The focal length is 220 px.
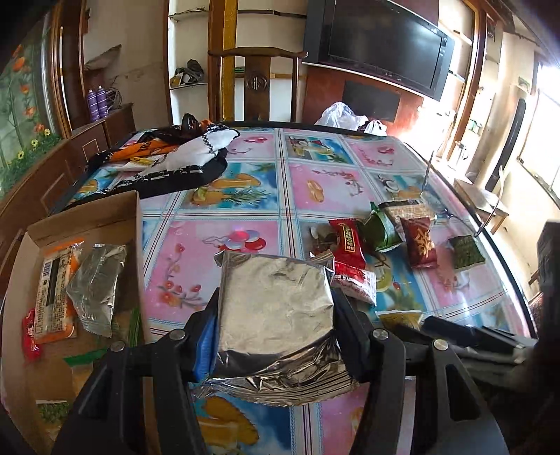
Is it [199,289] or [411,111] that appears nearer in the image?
[199,289]

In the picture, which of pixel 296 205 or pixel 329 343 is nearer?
pixel 329 343

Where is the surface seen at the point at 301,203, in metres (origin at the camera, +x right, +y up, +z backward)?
(0.030, 0.042, -0.275)

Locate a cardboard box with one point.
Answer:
(84, 224)

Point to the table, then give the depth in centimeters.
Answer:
[315, 182], 31.5 centimeters

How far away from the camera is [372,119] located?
4.703 ft

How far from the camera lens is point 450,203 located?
30.3 cm

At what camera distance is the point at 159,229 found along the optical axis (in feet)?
0.747

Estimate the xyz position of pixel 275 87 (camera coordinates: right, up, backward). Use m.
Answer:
(-0.026, 1.026, -1.237)

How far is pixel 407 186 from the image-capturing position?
34.2cm

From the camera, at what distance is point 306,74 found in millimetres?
1160

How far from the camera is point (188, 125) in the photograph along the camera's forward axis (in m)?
0.339

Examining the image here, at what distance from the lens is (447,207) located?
297mm

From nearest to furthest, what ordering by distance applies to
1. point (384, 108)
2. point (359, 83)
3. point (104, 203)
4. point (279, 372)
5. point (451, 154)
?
point (279, 372)
point (104, 203)
point (359, 83)
point (384, 108)
point (451, 154)

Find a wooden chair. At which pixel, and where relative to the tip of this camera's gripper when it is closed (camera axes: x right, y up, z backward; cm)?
(257, 80), offset (-10.3, 76.4, -68.7)

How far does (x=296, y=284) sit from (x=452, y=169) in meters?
2.412

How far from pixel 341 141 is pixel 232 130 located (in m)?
0.257

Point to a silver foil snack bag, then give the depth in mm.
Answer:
(275, 308), 94 mm

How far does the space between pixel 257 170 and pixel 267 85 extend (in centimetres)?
78.9

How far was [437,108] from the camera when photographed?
134.1 cm

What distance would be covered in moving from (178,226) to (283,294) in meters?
0.184
